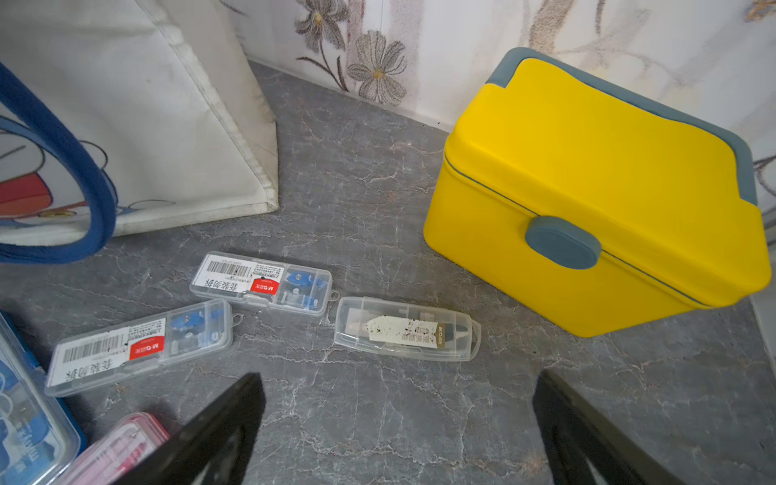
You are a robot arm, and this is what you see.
- If I wanted my jaws lined up with the canvas bag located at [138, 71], how far would I slide sideways? No need to be exact. Say it as you would aloud.
- seventeen centimetres left
- Should the end effector go left or right so it's aligned with the pink case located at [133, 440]?
- left
- I want to know how far the pink case is from the camera. No need to be exact. Say it as you would aloud.
- twenty centimetres
- how far do my fingers have to go to hit the yellow box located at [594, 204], each way
No need to be exact. Say it as you would aloud.
- twelve centimetres right / three centimetres up / ten centimetres forward
- How far apart are the jaw tips and the blue handle located at [103, 207]? No need to be exact. Say it as you would aloud.
- twenty-two centimetres
- How far does the hand have to reach forward to get level with the canvas bag? No need to be exact. Say it as you would aloud.
- fourteen centimetres
